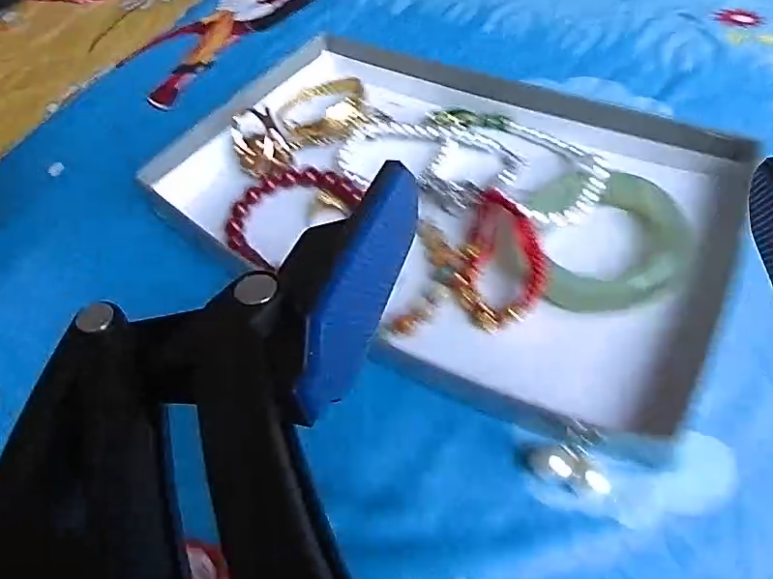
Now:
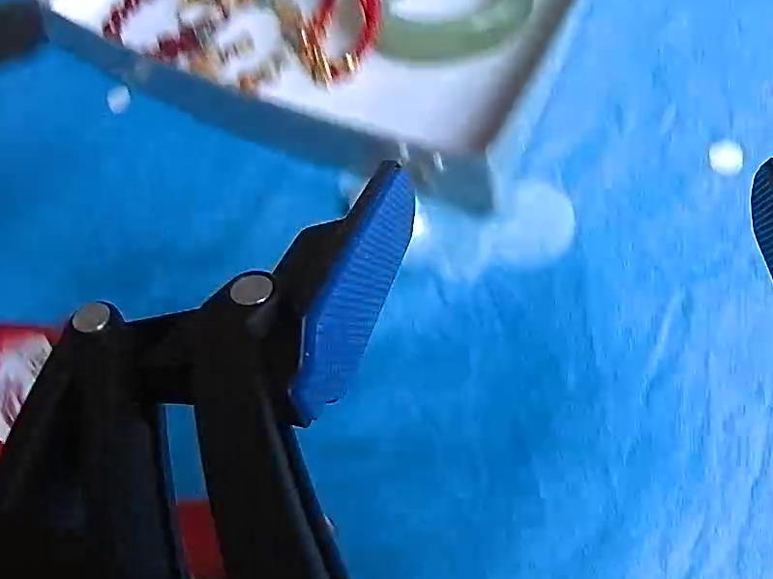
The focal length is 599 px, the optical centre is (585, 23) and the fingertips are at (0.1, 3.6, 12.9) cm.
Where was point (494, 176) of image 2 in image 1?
[674, 450]
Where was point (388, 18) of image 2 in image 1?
[552, 272]
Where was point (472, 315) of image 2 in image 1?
[650, 559]
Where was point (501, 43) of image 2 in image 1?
[662, 292]
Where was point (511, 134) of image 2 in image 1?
[690, 422]
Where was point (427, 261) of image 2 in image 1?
[605, 510]
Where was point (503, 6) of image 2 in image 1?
[665, 261]
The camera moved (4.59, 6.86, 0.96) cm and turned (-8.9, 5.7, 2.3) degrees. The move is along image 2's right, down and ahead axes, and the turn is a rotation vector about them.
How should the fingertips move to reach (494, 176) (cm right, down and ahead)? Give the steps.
Match in image 1: (674, 450)
Lens distortion: too large to triangulate
Depth: about 17.2 cm
Right of the camera = (x - centre x) * depth / focal length = (494 - 585) * 17.2 / 599 = -2.6 cm
Down from the camera = (y - centre y) * depth / focal length = (176 - 23) * 17.2 / 599 = 4.4 cm
Offset = (right, down, depth) - fingertips = (-2.6, 4.4, 17.2) - (0.1, 3.6, 12.9) = (-2.7, 0.8, 4.3) cm
Between the fingers? no
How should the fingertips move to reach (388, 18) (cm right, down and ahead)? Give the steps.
Match in image 1: (552, 272)
Lens distortion: too large to triangulate
Depth: about 23.2 cm
Right of the camera: about -7.9 cm
Down from the camera: about -0.2 cm
Offset = (right, down, depth) - fingertips = (-7.9, -0.2, 23.2) - (0.1, 3.6, 12.9) = (-8.0, -3.8, 10.3) cm
Between the fingers? no
